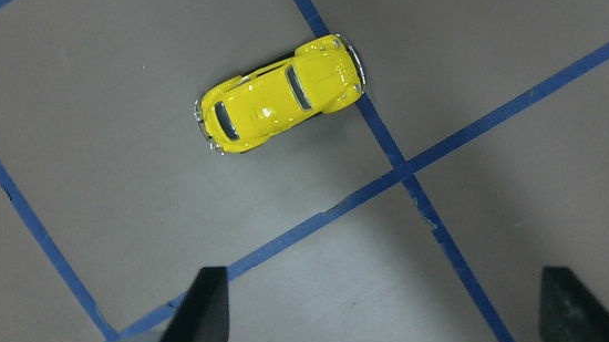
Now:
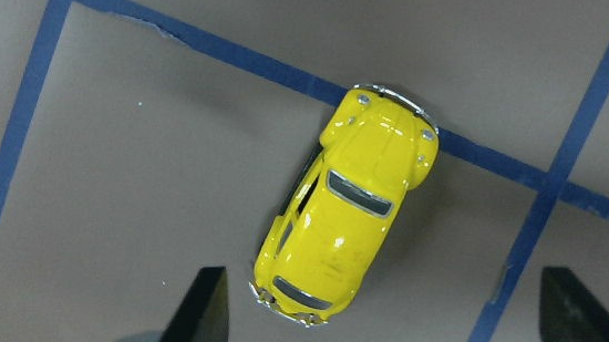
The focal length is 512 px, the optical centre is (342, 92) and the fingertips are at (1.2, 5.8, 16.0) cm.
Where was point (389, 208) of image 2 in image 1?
[309, 109]
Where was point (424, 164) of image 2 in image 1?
[343, 101]
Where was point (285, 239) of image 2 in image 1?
[236, 87]
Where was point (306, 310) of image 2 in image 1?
[219, 135]
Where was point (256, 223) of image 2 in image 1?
[221, 72]
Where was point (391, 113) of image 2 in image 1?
[345, 62]
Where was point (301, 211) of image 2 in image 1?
[258, 77]
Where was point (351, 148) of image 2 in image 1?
[311, 63]
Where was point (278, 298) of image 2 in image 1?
[208, 118]
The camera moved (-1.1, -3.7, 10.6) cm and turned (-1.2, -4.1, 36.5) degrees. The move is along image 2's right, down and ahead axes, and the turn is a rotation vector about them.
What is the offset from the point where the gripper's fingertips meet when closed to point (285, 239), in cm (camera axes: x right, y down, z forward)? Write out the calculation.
Match in image 1: (236, 87)
Lens distortion: small
Without the rotation = (236, 87) rotated by (1.2, 4.1, -36.5) degrees = (286, 129)
Parallax in y = 129 - 239 = -110 px
Pixels from centre = 129 - 92 = 37 px
Depth = (focal length * move down - pixels from centre * move ahead) / parallax = (512 * (-3.7) - 37 * 10.6) / (-110) = (-1894.4 - 392.2) / (-110) = -2286.6 / (-110) = 20.8 cm
Right of the camera = (x - centre x) * depth / focal length = (285 - 342) * 20.8 / 512 = -2.3 cm
Down from the camera = (y - centre y) * depth / focal length = (239 - 92) * 20.8 / 512 = 6.0 cm
Offset = (right, down, depth) - fingertips = (-2.3, 6.0, 20.8) - (1.2, 5.8, 16.0) = (-3.5, 0.2, 4.8) cm
Between the fingers? no
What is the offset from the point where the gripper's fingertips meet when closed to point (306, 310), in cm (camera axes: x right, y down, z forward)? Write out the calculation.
Match in image 1: (219, 135)
Lens distortion: small
Without the rotation = (219, 135) rotated by (1.2, 4.1, -36.5) degrees = (300, 177)
Parallax in y = 177 - 310 = -133 px
Pixels from centre = 177 - 92 = 85 px
Depth = (focal length * move down - pixels from centre * move ahead) / parallax = (512 * (-3.7) - 85 * 10.6) / (-133) = (-1894.4 - 901) / (-133) = -2795.4 / (-133) = 21.0 cm
Right of the camera = (x - centre x) * depth / focal length = (306 - 342) * 21.0 / 512 = -1.5 cm
Down from the camera = (y - centre y) * depth / focal length = (310 - 92) * 21.0 / 512 = 8.9 cm
Offset = (right, down, depth) - fingertips = (-1.5, 8.9, 21.0) - (1.2, 5.8, 16.0) = (-2.7, 3.1, 5.0) cm
Between the fingers? no
